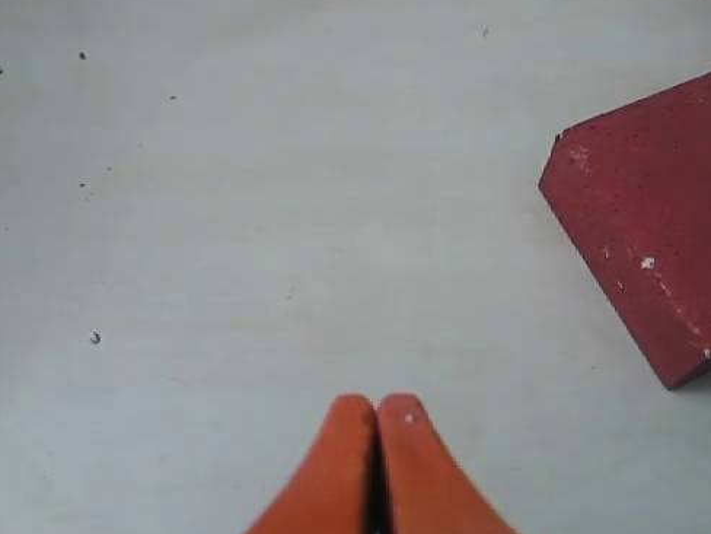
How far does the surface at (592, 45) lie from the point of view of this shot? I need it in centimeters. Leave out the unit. 41.4
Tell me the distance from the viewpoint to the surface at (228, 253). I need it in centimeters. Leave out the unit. 36.6
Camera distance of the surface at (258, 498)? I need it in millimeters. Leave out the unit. 313
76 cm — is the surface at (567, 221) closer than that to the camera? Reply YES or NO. YES
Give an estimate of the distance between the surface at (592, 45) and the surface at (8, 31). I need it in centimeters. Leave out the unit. 34.7
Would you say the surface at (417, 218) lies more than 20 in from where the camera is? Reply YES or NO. NO
